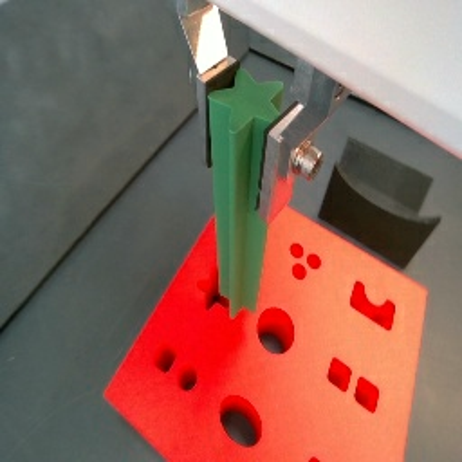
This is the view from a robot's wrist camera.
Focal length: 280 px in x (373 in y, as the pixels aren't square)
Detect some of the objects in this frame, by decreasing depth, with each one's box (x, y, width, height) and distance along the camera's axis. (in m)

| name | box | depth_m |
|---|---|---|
| black curved block | [319, 139, 121, 128] | 0.400 |
| red board with holes | [105, 209, 321, 253] | 0.252 |

